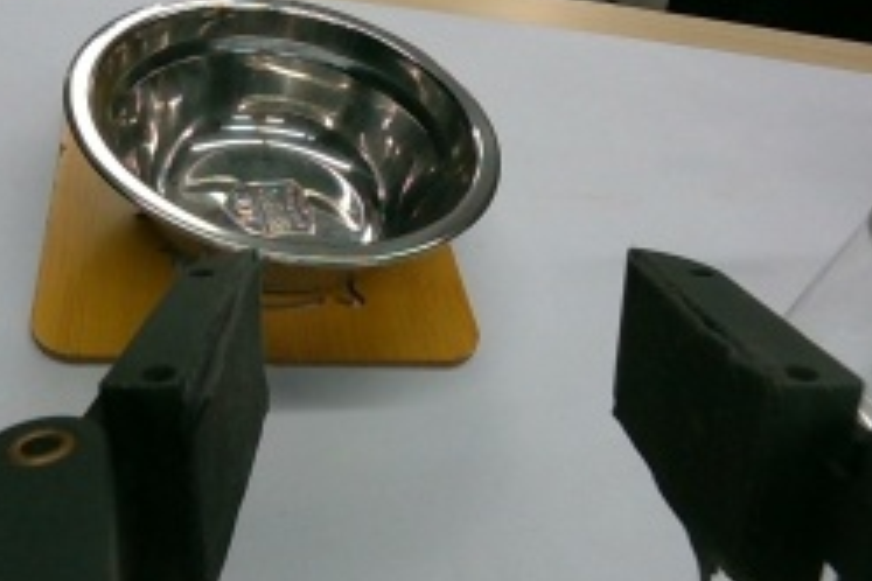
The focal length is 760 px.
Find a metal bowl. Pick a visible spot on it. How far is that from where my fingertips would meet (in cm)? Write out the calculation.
Where the fingertips would meet: at (443, 303), depth ≈ 11.4 cm
Metal bowl: at (285, 134), depth ≈ 29.1 cm
Ahead = object depth − fingertip depth = 29.1 − 11.4 = 17.7 cm
Right of the fingertips ≈ -4.6 cm
Down from the fingertips ≈ -5.3 cm
Total distance = √(ahead² + right² + down²) = √(17.7² + (-4.6)² + (-5.3)²) = 19.0 cm
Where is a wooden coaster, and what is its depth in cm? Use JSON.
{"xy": [404, 327], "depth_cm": 25.2}
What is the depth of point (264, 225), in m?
0.268
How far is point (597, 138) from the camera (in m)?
0.373
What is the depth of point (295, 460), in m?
0.213
